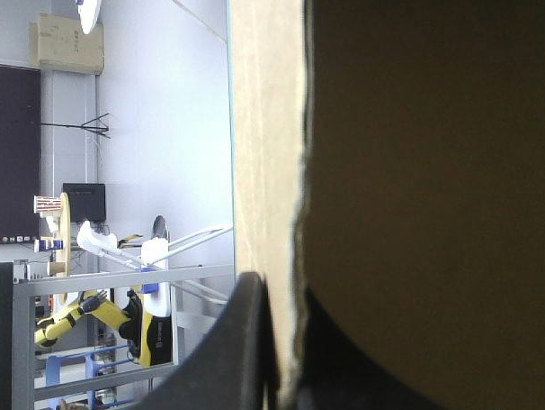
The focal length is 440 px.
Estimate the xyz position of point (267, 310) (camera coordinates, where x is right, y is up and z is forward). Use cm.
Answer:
(-0.1, -2.3, 9.8)

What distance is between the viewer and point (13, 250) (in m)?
4.603

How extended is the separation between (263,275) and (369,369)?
38 mm

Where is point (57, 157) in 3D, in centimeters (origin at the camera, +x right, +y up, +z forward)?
(-233.0, 51.9, 480.5)

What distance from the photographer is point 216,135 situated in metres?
2.549

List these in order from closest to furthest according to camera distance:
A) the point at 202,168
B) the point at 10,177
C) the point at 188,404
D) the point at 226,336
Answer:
the point at 188,404
the point at 226,336
the point at 202,168
the point at 10,177

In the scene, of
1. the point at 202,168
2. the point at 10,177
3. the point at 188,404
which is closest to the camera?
the point at 188,404

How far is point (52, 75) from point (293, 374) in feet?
18.256

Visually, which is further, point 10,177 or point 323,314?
point 10,177

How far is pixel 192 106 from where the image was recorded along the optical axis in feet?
9.289

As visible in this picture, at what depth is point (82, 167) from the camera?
4932 millimetres

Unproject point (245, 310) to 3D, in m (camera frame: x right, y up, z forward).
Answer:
(-0.006, -0.022, 0.094)

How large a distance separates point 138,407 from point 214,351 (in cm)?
1.9

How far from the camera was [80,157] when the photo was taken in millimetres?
4929

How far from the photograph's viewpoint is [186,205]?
2.866m

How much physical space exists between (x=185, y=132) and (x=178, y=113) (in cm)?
19.5

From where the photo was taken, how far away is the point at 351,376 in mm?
71

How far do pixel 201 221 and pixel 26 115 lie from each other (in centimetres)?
318.7

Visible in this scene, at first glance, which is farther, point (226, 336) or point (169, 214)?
point (169, 214)

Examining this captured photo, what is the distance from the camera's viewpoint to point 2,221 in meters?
4.568

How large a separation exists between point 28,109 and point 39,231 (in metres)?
1.310

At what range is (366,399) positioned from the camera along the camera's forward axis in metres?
0.064
